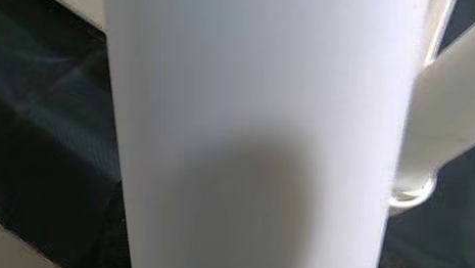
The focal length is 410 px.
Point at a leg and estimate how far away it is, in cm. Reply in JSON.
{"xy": [255, 155], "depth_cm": 5.0}
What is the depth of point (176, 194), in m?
0.055
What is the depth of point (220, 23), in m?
0.044
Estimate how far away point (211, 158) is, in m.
0.051
